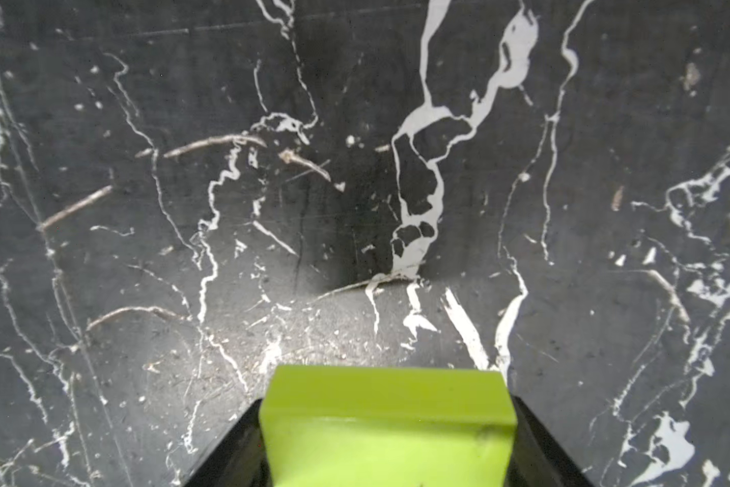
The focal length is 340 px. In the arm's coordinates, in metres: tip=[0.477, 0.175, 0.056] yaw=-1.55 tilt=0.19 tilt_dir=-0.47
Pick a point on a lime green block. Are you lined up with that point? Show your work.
Lime green block: pixel (368, 433)
Where the gripper would land: (392, 415)
Offset right in the image ≈ -0.007 m
Offset up in the image ≈ 0.007 m, after correcting for the viewing angle (in raw pixels, the point is below the landing spot)
Image right, in the arm's axes = (cos(yaw), sin(yaw)) = (cos(-1.55), sin(-1.55)) = (0.021, -1.000)
Image up, in the arm's axes = (-sin(yaw), cos(yaw)) = (1.000, 0.021)
Move = offset right × image right + offset up × image up = -0.007 × (0.021, -1.000) + 0.007 × (1.000, 0.021) = (0.007, 0.007) m
Target = tip + move = (0.477, 0.175) + (0.007, 0.007) = (0.484, 0.182) m
Distance to move = √(0.007² + 0.007²) = 0.010 m
Lined up (within 0.02 m)? 0.010 < 0.02, so yes
